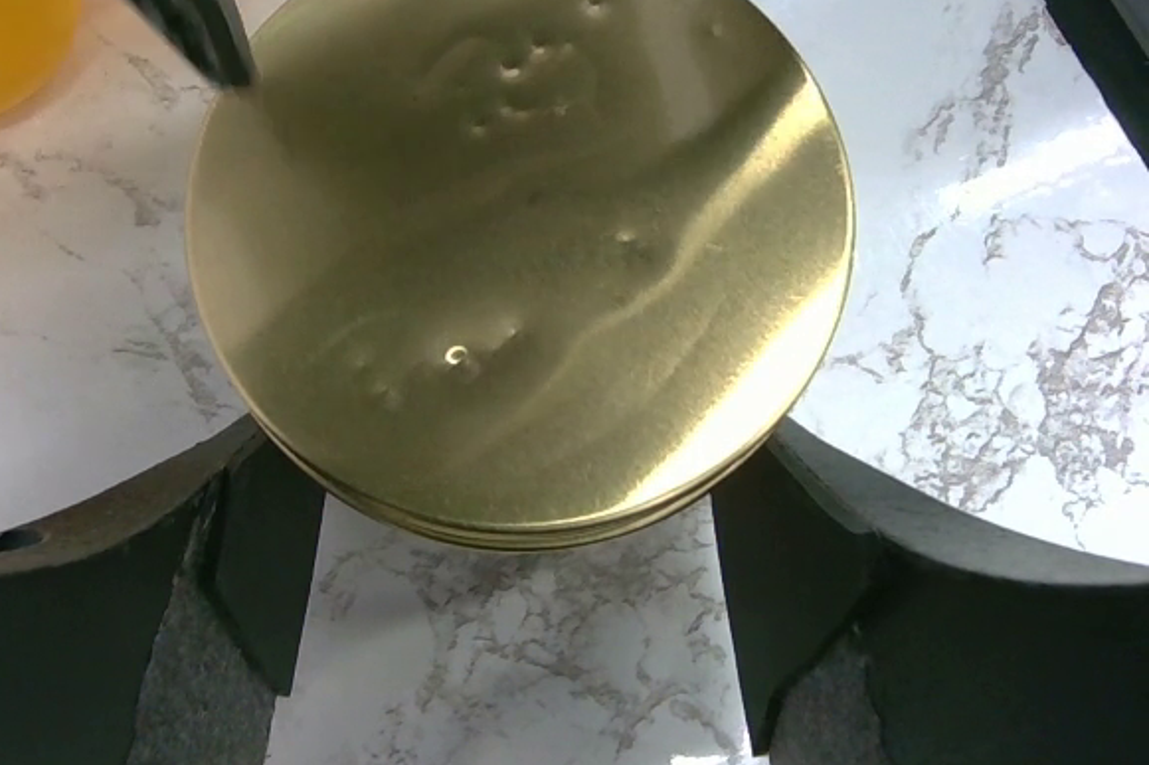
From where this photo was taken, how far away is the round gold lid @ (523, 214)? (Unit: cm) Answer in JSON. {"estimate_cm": 9.2}
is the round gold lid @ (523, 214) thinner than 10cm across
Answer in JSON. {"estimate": true}
